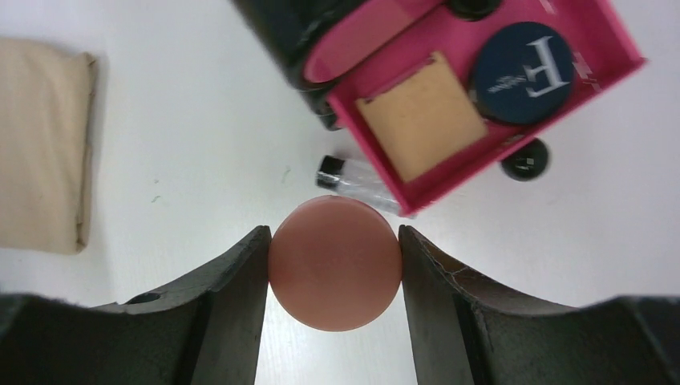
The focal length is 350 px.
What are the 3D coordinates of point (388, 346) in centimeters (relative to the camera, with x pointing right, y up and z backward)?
(4.6, -13.9, -31.6)

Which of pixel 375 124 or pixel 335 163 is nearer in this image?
pixel 375 124

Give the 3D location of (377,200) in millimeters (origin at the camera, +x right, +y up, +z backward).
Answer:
(33, -5, -292)

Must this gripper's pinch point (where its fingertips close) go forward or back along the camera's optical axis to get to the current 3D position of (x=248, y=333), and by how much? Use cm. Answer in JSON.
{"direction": "back", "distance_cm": 4.5}

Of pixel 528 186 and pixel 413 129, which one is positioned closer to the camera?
pixel 413 129

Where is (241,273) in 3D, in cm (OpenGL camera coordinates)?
(-2.7, -2.2, -9.7)

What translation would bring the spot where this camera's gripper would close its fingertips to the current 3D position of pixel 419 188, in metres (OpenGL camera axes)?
(0.058, 0.020, -0.090)

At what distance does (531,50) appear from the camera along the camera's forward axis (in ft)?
0.717

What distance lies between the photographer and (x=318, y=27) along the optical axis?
0.477ft

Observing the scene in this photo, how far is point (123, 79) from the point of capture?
0.350m

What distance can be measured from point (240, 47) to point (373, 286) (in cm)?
29.1

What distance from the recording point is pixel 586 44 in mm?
229

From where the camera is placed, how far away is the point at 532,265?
11.87 inches

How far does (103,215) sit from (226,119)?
0.529 feet

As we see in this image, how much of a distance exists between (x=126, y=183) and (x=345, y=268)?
309 mm

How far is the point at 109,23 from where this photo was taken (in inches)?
13.88

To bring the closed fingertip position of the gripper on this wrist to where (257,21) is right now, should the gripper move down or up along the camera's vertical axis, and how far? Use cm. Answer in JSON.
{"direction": "up", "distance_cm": 9.2}

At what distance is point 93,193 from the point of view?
352mm

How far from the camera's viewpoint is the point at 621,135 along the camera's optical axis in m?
0.294

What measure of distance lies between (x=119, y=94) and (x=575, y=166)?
17.25 inches

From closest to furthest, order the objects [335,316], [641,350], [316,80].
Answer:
[641,350] < [335,316] < [316,80]

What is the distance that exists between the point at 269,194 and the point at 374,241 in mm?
214

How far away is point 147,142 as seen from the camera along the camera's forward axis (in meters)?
0.346

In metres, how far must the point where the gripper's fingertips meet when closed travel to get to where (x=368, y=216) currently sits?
0.022

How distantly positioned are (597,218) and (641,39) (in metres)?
0.157

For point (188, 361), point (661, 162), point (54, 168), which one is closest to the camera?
point (188, 361)

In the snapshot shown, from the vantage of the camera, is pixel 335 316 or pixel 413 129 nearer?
pixel 335 316
